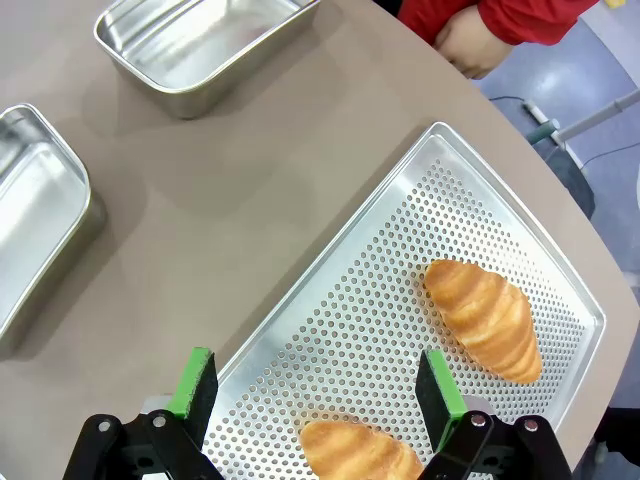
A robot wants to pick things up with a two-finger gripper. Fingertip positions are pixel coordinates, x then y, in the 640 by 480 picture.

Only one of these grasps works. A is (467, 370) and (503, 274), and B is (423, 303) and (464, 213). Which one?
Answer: A

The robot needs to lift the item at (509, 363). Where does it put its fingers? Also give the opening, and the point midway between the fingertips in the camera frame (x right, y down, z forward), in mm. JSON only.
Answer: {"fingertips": [[465, 369], [506, 276]], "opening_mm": 87, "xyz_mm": [137, 62, 273]}

